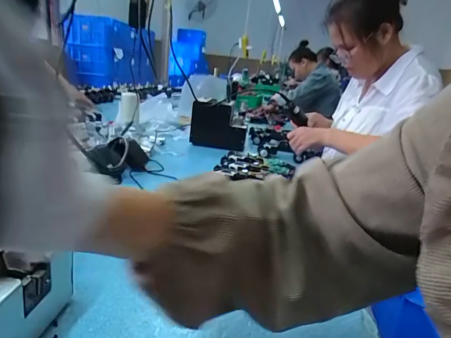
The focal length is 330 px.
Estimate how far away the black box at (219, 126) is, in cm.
107.4
